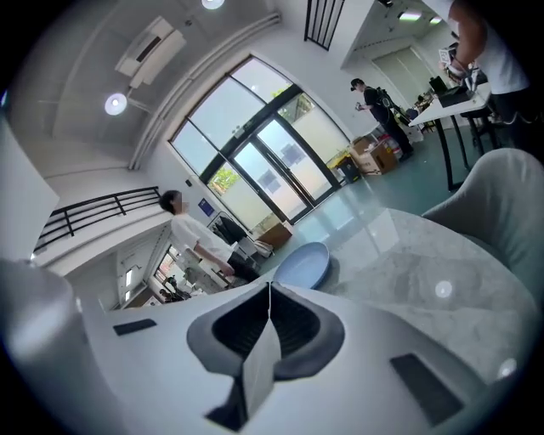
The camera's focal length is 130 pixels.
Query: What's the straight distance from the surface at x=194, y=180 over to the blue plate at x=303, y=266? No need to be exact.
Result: 343cm
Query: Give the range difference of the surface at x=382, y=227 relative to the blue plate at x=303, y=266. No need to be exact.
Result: -16cm
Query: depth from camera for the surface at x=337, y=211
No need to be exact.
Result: 219cm
